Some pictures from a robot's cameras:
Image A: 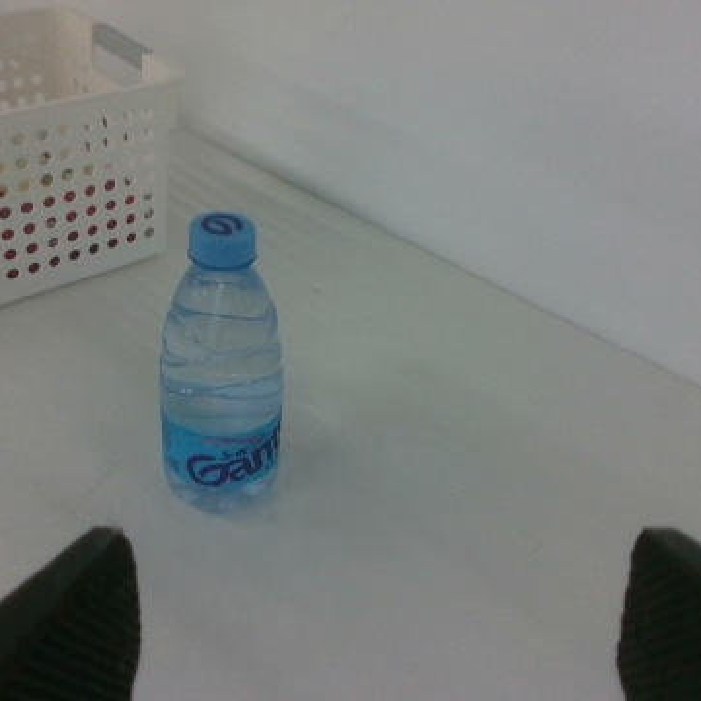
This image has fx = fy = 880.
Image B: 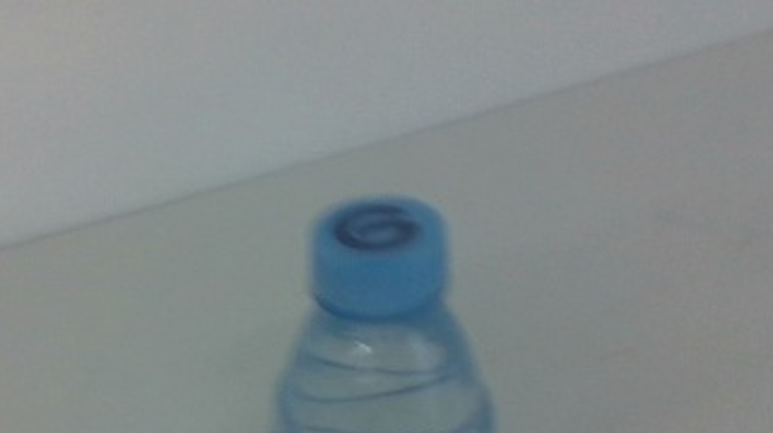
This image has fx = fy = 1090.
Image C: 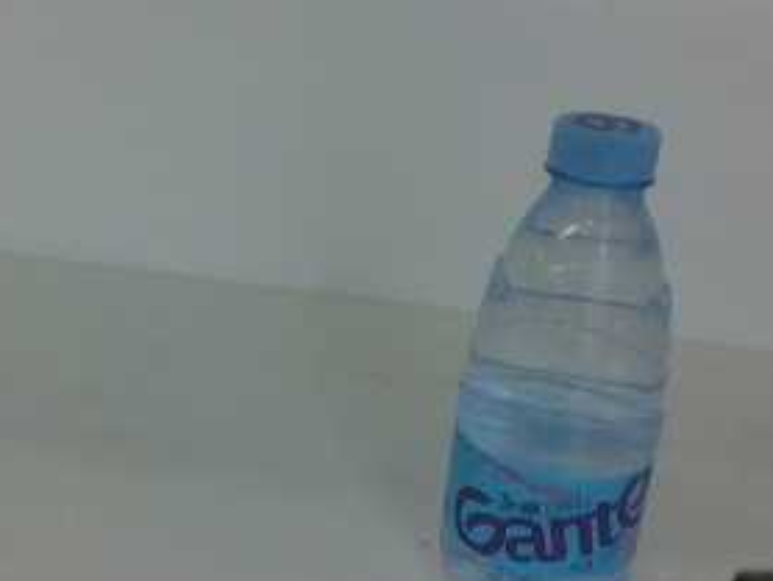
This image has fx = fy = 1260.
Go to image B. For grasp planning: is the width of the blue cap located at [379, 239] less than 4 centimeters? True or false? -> True
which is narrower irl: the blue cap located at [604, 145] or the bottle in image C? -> The blue cap
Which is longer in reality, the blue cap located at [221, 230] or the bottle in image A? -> The bottle
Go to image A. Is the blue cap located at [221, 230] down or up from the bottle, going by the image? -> Up
